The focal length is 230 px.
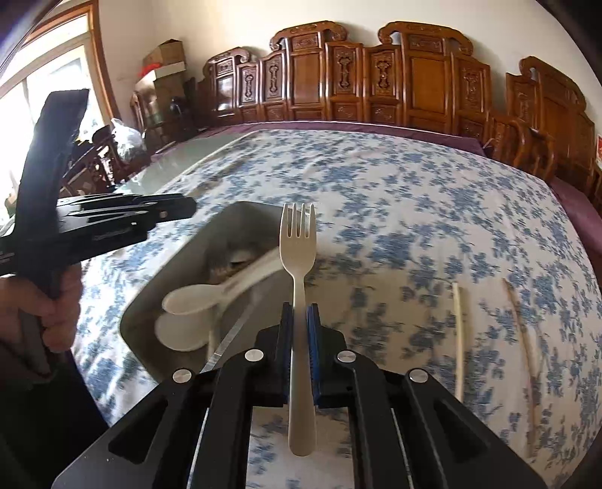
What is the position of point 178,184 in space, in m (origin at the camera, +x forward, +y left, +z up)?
(0.509, 0.304, 0.175)

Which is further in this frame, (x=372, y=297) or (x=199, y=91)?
(x=199, y=91)

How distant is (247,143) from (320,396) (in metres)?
0.708

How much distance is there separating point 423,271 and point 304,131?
23.50 inches

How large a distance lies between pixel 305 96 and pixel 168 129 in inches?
44.31

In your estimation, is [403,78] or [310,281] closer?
[310,281]

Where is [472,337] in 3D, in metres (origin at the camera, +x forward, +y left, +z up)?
(0.165, -0.164, -0.079)

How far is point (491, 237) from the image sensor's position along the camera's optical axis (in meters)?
0.246

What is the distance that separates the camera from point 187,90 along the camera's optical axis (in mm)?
1519

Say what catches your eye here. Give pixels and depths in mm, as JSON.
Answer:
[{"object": "white fork", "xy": [299, 256], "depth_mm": 152}]

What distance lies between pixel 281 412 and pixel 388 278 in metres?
0.167

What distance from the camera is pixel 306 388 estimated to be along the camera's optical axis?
9.0cm

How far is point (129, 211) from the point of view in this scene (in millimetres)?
118

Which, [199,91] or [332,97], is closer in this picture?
[332,97]

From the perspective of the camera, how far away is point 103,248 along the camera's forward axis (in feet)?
0.316

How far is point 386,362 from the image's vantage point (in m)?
0.170

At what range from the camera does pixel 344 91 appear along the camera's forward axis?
105.6 cm

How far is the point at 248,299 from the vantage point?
0.238 meters
